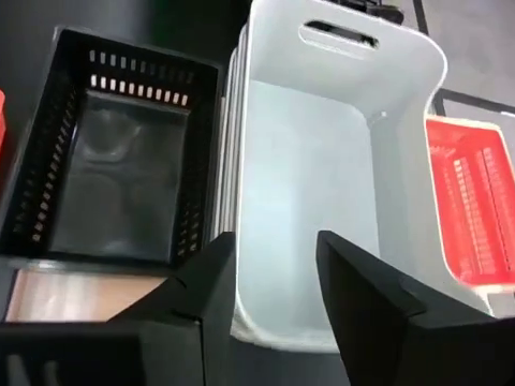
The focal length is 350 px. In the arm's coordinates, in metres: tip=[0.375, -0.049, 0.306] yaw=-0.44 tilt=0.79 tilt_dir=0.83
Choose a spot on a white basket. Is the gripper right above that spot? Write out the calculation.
White basket: at (335, 182)
Where the gripper would land: (182, 313)
Error right in the image ≈ 0.098 m
Error up in the image ≈ 0.093 m
Image right, in the arm's axes = (cos(yaw), sin(yaw)) = (cos(-0.44), sin(-0.44)) = (0.905, -0.426)
Image up, in the arm's axes = (-sin(yaw), cos(yaw)) = (0.426, 0.905)
Move = error right × image right + error up × image up = 0.098 × (0.905, -0.426) + 0.093 × (0.426, 0.905) = (0.128, 0.042) m
New position = tip + move = (0.375, -0.049) + (0.128, 0.042) = (0.503, -0.007) m
Distance to move = √(0.128² + 0.042²) = 0.135 m
Lined up (within 0.02 m)? 0.135 ≥ 0.02, so no
